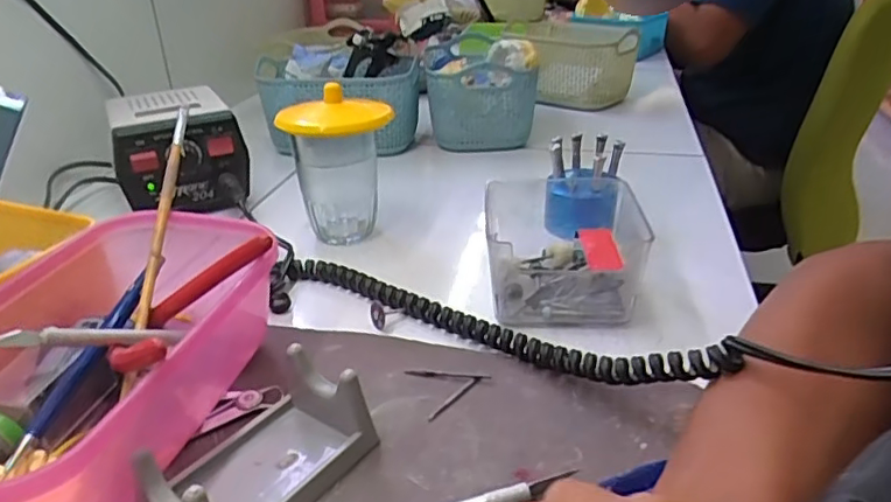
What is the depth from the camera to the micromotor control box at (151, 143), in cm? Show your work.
Opposite edges: (111, 149), (248, 148)
True size across the line of sight ≈ 12.0 cm
Size in the image = √((248 − 111)² + (149 − 148)²) = 137 px
Focal length ≈ 660 px
Distance from the camera = focal length × true size ÷ size in the image = 660 × 12.0 ÷ 137 = 57.8 cm
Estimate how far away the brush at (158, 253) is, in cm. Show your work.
Opposite edges: (186, 108), (125, 396)
True size across the line of sight ≈ 16.5 cm
Size in the image = √((186 − 125)² + (396 − 108)²) = 294 px
Distance from the camera = focal length × true size ÷ size in the image = 660 × 16.5 ÷ 294 = 37.0 cm
